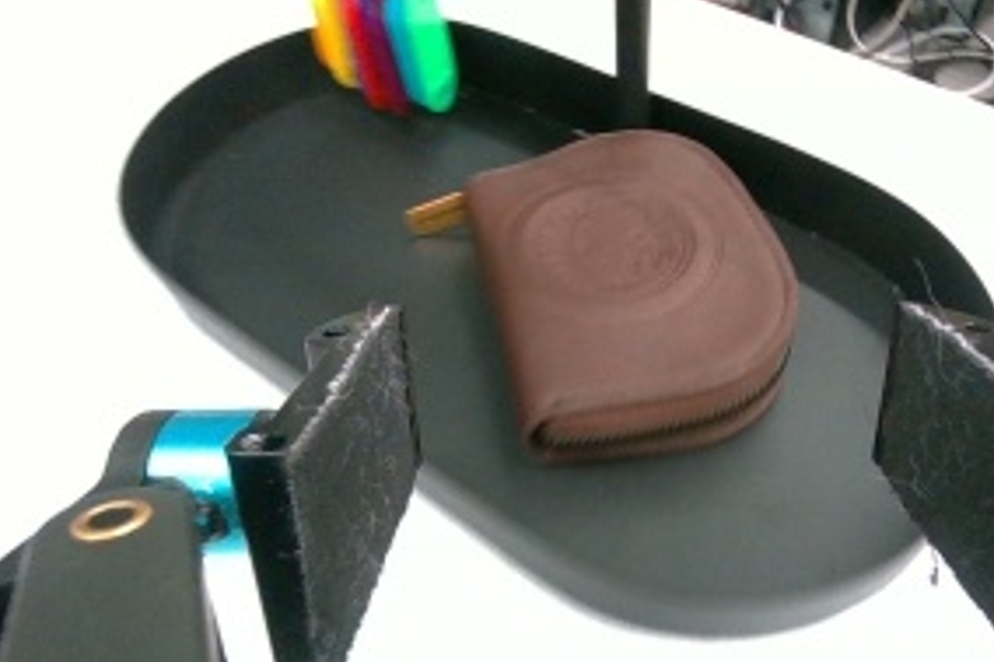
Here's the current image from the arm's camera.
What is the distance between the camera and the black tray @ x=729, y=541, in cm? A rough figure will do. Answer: Maybe 20 cm.
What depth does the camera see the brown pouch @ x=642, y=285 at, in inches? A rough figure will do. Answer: The depth is 8 in.
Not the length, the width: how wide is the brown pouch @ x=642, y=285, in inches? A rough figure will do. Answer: roughly 3 in
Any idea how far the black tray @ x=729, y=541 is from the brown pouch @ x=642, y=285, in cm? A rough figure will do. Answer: Somewhere around 7 cm.
